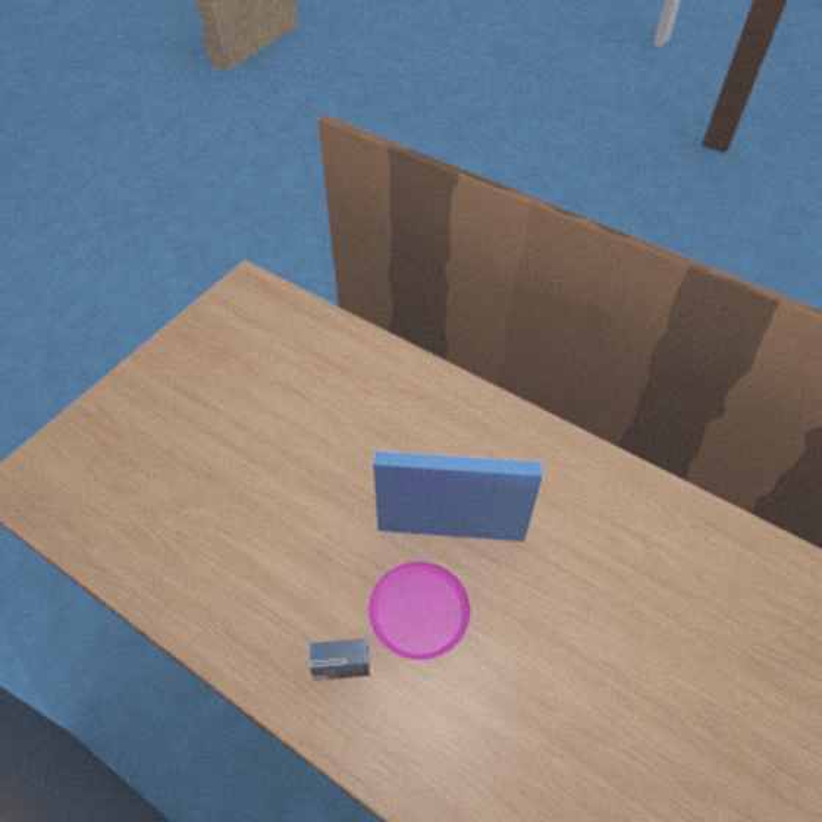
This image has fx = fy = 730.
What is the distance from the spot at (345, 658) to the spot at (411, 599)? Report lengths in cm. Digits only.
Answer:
13
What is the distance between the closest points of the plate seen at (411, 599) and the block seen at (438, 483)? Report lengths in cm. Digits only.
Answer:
5
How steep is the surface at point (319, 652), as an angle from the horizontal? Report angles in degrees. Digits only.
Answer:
0
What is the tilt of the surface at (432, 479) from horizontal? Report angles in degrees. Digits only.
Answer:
90
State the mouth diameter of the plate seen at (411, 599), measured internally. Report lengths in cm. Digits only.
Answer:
13
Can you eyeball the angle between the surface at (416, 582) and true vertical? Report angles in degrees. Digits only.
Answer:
90
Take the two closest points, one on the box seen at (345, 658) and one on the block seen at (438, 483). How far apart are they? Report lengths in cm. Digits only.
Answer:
17
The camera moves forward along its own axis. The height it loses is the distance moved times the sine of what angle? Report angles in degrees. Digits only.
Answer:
53
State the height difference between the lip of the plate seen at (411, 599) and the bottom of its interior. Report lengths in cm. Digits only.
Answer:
1
